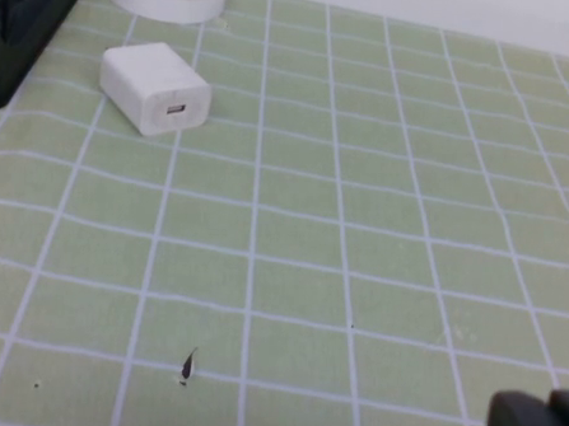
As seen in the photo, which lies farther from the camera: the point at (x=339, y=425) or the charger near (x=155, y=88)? The charger near (x=155, y=88)
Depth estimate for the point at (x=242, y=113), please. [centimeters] Roughly 50.3 cm
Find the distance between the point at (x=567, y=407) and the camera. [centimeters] Roughly 10.9 cm
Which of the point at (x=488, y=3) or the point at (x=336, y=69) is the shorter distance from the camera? The point at (x=336, y=69)
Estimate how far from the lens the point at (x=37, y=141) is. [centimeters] Roughly 42.2 cm
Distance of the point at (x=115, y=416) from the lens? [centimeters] Roughly 29.6 cm
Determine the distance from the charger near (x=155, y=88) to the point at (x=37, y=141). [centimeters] Roughly 7.4 cm
